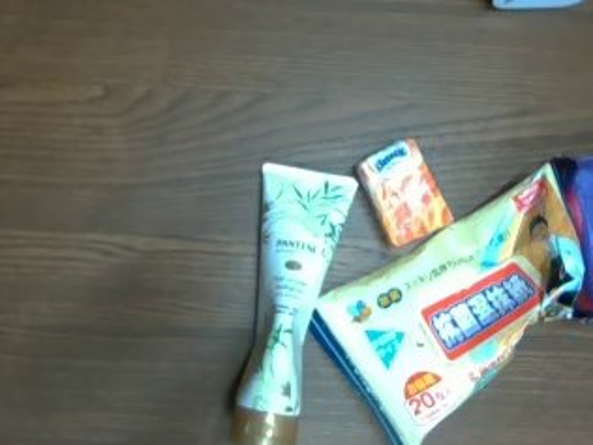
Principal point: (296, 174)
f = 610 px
Query: Output the position of the white Pantene tube relative to the camera: x, y, z in centimeters, axes x right, y down, z forward.
Result: (0.9, 1.8, 48.5)
